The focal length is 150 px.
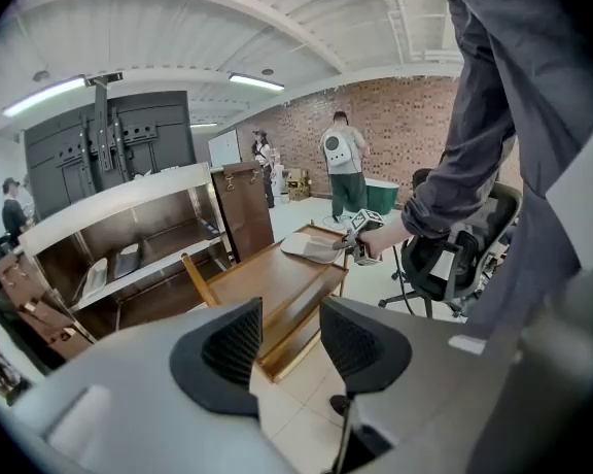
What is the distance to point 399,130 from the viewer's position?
2022mm

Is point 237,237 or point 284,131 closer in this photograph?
point 237,237

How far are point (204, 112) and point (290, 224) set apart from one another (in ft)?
13.786

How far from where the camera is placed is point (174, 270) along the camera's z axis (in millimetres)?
831

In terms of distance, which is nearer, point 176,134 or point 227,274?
point 227,274

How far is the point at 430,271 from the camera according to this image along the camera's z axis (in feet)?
2.180

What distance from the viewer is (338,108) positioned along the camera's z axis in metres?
2.439

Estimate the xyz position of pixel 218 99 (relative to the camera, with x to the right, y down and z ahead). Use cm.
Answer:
(-192.2, -337.3, 274.3)

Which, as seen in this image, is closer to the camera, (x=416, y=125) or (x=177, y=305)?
(x=177, y=305)

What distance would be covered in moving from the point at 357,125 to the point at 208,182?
3.073m

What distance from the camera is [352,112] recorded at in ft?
7.658

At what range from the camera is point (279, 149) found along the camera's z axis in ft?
12.247

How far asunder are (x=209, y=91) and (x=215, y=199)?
3842mm

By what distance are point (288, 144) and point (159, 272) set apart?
12.503 feet

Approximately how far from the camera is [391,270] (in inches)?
54.26

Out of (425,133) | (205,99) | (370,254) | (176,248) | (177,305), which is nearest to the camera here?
(370,254)

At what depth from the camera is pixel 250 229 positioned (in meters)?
0.746

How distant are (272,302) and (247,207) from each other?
436 mm

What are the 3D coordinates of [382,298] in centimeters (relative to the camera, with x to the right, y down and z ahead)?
(69.9, 50.8, 114.4)

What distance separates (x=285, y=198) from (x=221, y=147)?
71.52 inches

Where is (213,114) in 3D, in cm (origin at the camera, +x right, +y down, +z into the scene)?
(-251.9, -367.5, 354.3)

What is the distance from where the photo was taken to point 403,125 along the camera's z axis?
194.9cm

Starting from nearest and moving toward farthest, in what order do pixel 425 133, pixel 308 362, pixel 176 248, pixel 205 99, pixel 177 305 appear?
pixel 176 248
pixel 177 305
pixel 308 362
pixel 425 133
pixel 205 99
